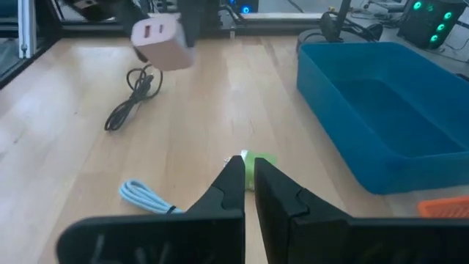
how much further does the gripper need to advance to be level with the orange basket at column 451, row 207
61 mm
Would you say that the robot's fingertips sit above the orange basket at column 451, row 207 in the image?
yes
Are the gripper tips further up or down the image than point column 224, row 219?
up
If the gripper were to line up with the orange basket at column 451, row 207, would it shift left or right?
right
